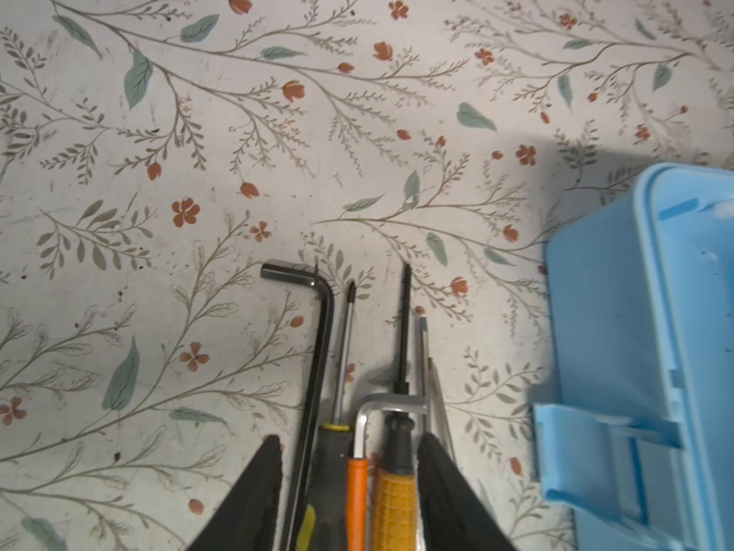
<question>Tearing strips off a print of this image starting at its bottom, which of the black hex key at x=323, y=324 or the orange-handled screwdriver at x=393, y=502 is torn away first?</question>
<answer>the orange-handled screwdriver</answer>
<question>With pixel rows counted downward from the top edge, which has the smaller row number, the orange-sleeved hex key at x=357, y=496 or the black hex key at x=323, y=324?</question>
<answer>the black hex key</answer>
